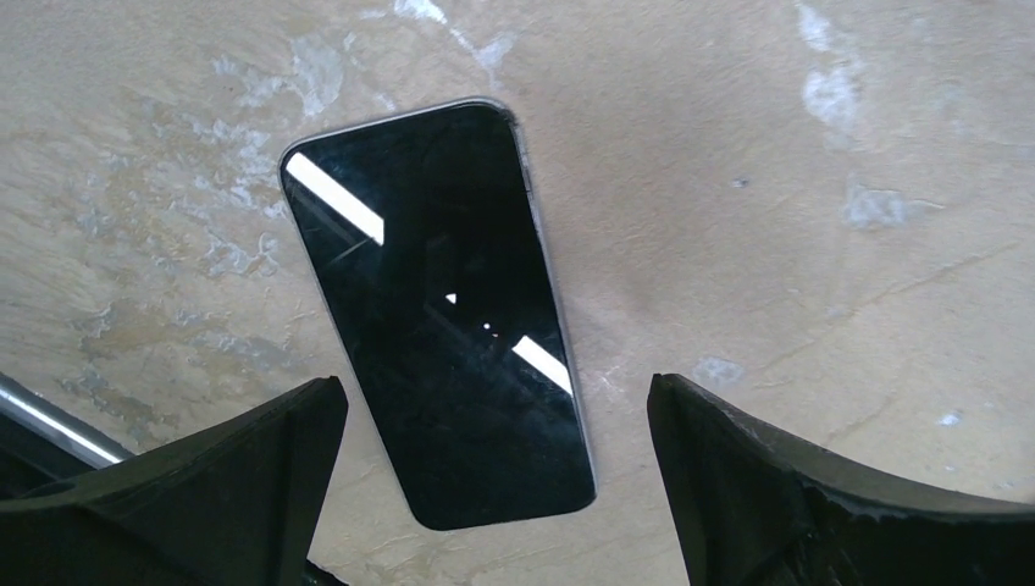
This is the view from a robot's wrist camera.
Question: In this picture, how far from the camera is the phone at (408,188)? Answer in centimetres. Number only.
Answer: 14.7

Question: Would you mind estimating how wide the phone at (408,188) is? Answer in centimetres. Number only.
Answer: 6.9

